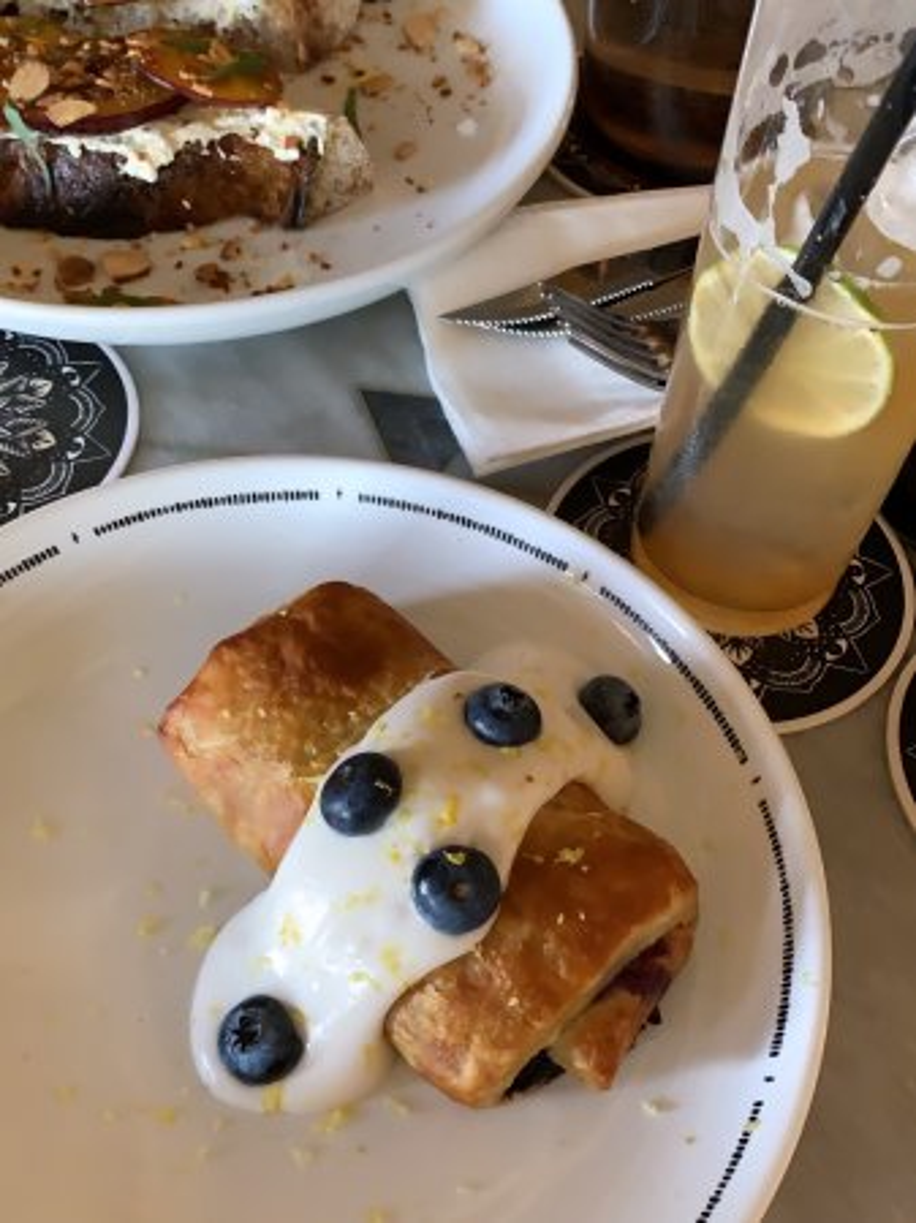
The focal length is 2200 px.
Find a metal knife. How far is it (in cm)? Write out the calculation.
Pixel: (580, 284)
Opposite edges: (447, 322), (694, 254)
Apparent size = √((694 − 447)² + (322 − 254)²) = 256 px
Actual size ≈ 8.3 cm
Depth = focal length × actual size ÷ apparent size = 2200 × 8.3 ÷ 256 = 71.3 cm
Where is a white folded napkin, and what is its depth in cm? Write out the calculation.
Pixel: (539, 370)
Opposite edges: (468, 460), (618, 197)
Apparent size = √((618 − 468)² + (460 − 197)²) = 303 px
Actual size ≈ 9.6 cm
Depth = focal length × actual size ÷ apparent size = 2200 × 9.6 ÷ 303 = 69.7 cm
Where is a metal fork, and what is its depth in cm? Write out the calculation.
Pixel: (621, 338)
Opposite edges: (550, 297), (670, 362)
Apparent size = √((670 − 550)² + (362 − 297)²) = 136 px
Actual size ≈ 4.3 cm
Depth = focal length × actual size ÷ apparent size = 2200 × 4.3 ÷ 136 = 69.6 cm
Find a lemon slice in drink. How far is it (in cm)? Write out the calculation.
Pixel: (805, 362)
Opposite edges: (694, 289), (884, 403)
Apparent size = √((884 − 694)² + (403 − 289)²) = 222 px
Actual size ≈ 6.0 cm
Depth = focal length × actual size ÷ apparent size = 2200 × 6.0 ÷ 222 = 59.5 cm
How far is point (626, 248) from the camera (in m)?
0.728
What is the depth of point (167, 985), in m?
0.569
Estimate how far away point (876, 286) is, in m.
0.583
